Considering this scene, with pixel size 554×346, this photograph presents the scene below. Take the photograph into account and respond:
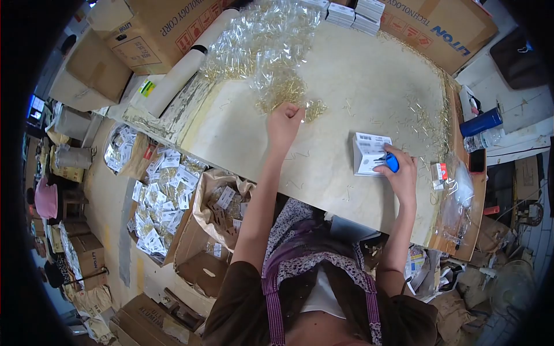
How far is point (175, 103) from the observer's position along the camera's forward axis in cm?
43.6

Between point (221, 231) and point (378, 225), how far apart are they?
522 millimetres

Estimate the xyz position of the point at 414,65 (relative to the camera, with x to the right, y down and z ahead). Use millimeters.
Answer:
(500, -454, 482)

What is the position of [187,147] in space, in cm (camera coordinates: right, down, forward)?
(-28.6, -8.1, 42.1)

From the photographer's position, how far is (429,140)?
1.436ft

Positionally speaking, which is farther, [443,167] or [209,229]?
[209,229]

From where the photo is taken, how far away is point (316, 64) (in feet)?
1.525

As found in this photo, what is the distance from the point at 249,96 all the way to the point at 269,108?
0.085 metres

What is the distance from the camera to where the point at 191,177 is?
650 millimetres

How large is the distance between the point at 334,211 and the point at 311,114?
0.821ft

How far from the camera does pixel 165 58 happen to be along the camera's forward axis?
14.36 inches

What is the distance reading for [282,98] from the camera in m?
0.405

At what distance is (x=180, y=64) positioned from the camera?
0.396 m

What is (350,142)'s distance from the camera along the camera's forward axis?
43.0 centimetres

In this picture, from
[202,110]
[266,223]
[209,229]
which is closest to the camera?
[266,223]

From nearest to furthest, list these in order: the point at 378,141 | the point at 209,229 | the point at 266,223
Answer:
the point at 266,223
the point at 378,141
the point at 209,229

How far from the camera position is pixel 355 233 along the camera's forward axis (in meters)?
0.441

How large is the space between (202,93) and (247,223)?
1.322ft

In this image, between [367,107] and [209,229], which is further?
[209,229]

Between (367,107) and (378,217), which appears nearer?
(378,217)

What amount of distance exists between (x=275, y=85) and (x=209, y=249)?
1119 millimetres

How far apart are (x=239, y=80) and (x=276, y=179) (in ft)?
1.075

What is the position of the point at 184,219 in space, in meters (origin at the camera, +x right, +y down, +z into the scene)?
(-0.470, 0.189, 0.657)
